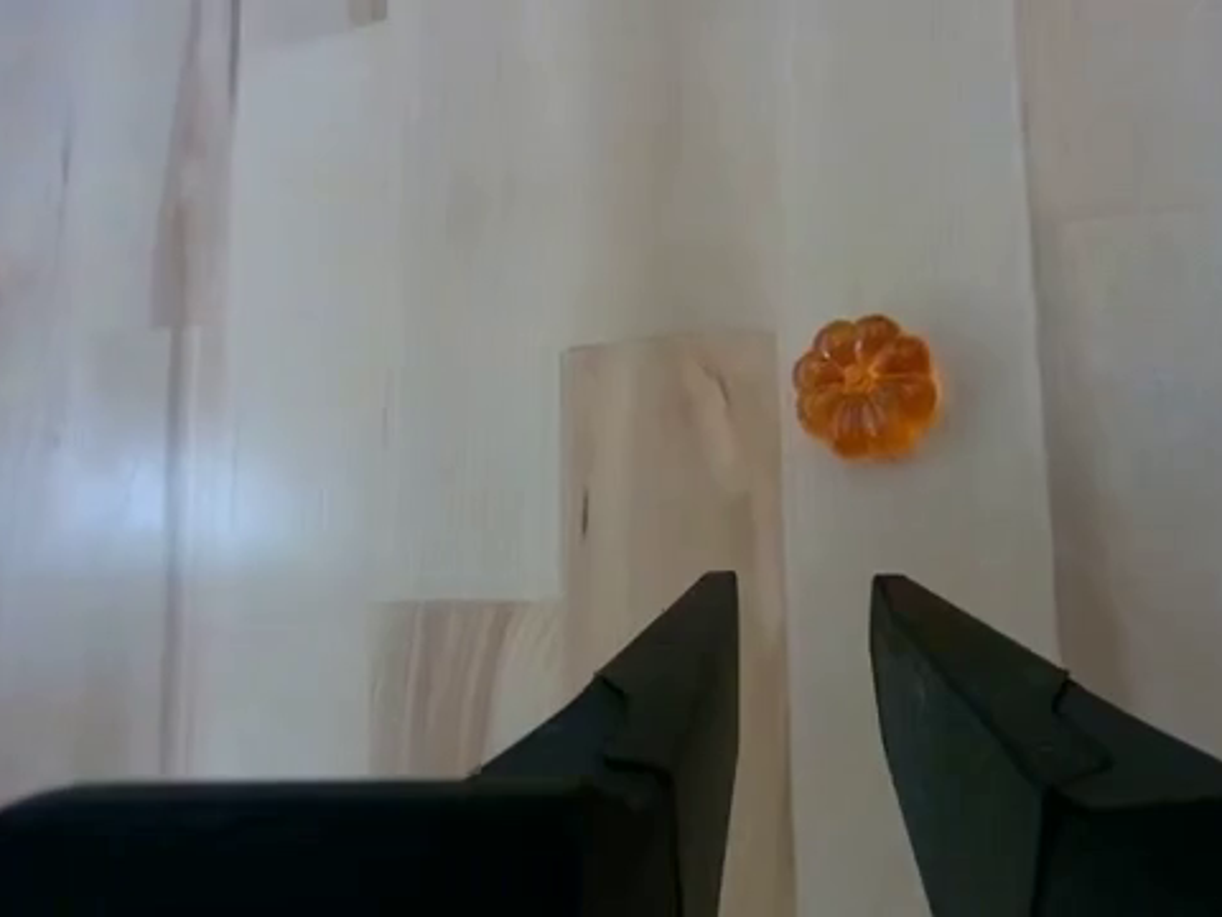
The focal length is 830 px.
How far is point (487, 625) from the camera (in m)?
0.16
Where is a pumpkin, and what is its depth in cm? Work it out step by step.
Pixel: (866, 388)
Opposite edges: (795, 398), (939, 380)
Apparent size = √((939 − 795)² + (398 − 380)²) = 145 px
Physical size ≈ 2.3 cm
Depth = focal length × physical size ÷ apparent size = 830 × 2.3 ÷ 145 = 13.2 cm
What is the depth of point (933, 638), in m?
0.09
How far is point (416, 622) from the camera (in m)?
0.16
